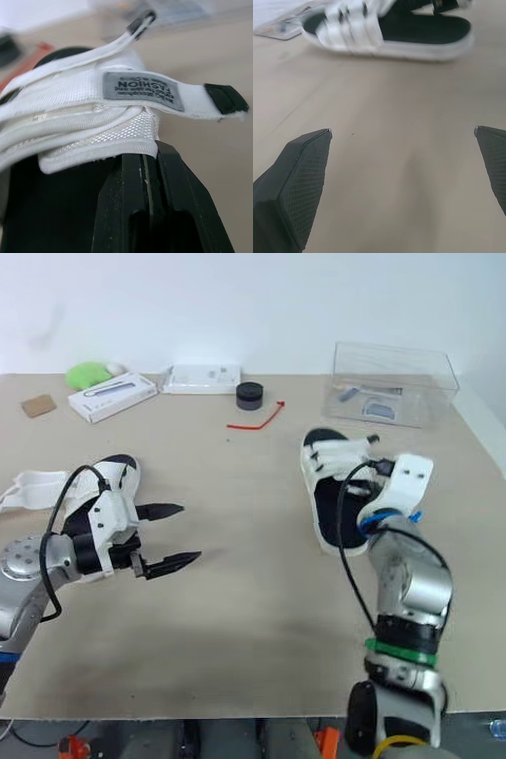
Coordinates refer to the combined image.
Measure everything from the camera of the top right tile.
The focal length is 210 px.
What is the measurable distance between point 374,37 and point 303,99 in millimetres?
129

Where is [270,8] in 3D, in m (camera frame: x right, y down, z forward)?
(-0.319, -0.344, 0.609)

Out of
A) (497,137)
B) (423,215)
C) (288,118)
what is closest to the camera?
(497,137)

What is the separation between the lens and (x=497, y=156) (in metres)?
0.08

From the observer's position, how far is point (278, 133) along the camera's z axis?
24.7 cm

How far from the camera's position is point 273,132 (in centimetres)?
25.0

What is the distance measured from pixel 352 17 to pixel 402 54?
0.274ft

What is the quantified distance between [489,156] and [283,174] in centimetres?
8.0

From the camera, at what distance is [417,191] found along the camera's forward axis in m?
0.16

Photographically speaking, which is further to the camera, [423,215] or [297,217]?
[423,215]

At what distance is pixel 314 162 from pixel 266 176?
0.02 metres

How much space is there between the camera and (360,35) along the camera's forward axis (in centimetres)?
28.3

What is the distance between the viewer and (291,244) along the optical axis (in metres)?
0.07

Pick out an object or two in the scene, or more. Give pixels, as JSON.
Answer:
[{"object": "held sandal", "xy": [391, 34]}]

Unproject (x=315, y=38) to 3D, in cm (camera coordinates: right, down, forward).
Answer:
(-9.8, -13.6, 32.1)

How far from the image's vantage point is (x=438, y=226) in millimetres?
133

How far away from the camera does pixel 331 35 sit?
0.30m

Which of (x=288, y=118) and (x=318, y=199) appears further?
(x=288, y=118)
